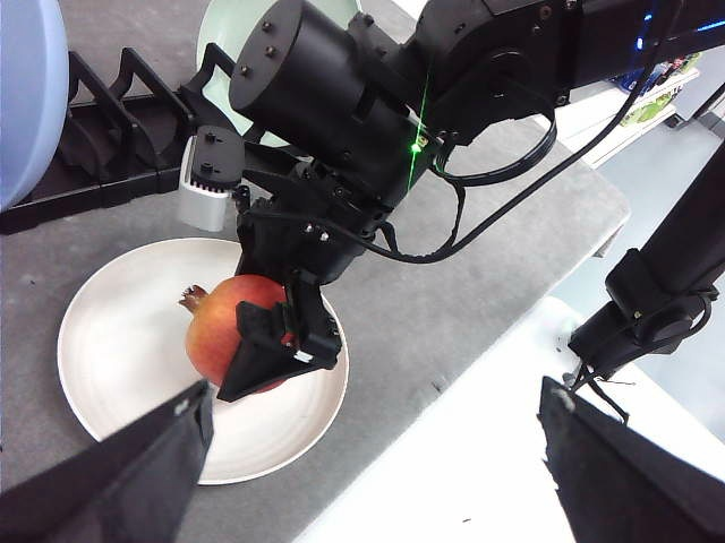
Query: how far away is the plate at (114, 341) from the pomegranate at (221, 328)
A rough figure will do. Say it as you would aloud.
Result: twelve centimetres
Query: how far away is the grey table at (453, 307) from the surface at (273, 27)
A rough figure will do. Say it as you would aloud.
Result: thirty-six centimetres
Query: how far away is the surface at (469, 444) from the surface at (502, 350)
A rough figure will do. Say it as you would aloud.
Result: twelve centimetres
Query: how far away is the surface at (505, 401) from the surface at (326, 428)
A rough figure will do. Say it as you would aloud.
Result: twenty centimetres
